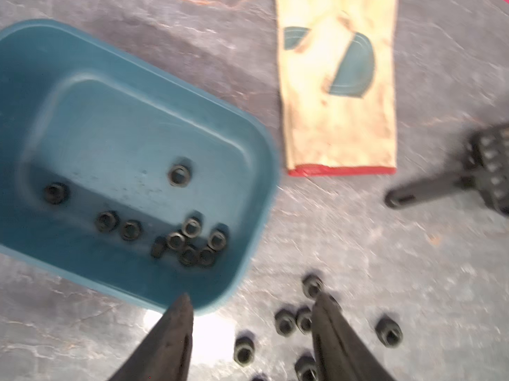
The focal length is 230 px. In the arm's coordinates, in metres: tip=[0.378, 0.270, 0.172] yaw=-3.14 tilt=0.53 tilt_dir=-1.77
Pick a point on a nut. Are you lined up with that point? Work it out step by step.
Nut: pixel (284, 319)
Spot straight below the gripper: (232, 235)
Gap right in the image ≈ 0.057 m
Gap up in the image ≈ -0.083 m
Image right, in the arm's axes = (cos(yaw), sin(yaw)) = (cos(-3.14), sin(-3.14)) = (-1.000, -0.002)
Image up, in the arm's axes = (-sin(yaw), cos(yaw)) = (0.002, -1.000)
Move = gap right × image right + gap up × image up = 0.057 × (-1.000, -0.002) + (-0.083) × (0.002, -1.000) = (-0.057, 0.083) m
New position = tip + move = (0.378, 0.270) + (-0.057, 0.083) = (0.321, 0.353) m
Distance to move = √((-0.057)² + 0.083²) = 0.101 m
Lined up (within 0.02 m)? 0.101 ≥ 0.02, so no
